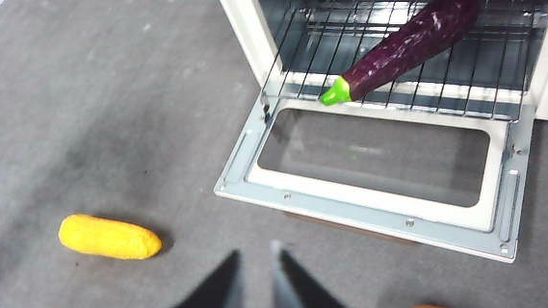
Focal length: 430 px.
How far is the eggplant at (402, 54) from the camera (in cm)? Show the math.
Real size ≈ 3.8 cm
Edge pixels: (387, 36), (412, 67)
Apparent size = √((412 − 387)² + (67 − 36)²) = 40 px
Distance from the camera = focal length × real size / apparent size = 430 × 3.8 / 40 = 40.9 cm
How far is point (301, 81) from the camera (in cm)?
51.3
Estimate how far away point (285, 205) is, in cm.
43.8
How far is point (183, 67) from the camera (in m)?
0.647
